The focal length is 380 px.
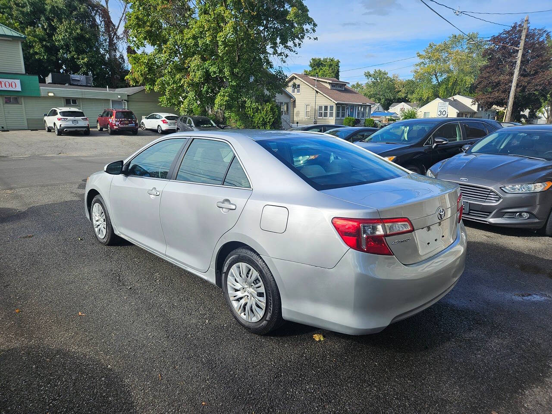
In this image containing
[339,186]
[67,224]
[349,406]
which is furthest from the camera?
[67,224]

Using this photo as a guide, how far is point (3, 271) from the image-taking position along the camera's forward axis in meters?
4.30

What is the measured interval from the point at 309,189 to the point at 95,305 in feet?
7.68

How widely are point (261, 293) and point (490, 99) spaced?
5595 cm

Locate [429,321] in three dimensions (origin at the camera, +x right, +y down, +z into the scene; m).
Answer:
(1.33, 0.99, 3.30)

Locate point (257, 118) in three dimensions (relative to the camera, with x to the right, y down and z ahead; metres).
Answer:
(-1.19, -5.72, 24.70)

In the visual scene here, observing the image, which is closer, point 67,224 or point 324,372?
point 324,372

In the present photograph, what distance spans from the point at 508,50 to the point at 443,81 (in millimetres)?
27998

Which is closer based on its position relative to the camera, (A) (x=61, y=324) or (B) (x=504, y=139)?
(A) (x=61, y=324)

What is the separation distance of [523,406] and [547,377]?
1.44 feet

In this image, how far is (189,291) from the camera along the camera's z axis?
3844 mm

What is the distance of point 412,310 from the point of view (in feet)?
8.63

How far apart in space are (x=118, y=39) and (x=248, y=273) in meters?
48.9

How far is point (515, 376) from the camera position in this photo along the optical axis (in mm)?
2592

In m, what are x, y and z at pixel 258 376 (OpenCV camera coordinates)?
(-0.12, 1.15, 2.58)

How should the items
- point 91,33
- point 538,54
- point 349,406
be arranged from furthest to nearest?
point 538,54
point 91,33
point 349,406

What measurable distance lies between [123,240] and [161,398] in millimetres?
3098

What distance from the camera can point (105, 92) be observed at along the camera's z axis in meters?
33.1

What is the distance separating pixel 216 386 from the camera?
97.9 inches

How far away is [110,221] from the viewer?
477cm

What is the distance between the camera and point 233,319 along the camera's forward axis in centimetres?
332

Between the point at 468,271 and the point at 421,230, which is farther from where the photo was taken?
the point at 468,271

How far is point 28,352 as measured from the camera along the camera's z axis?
9.31 feet
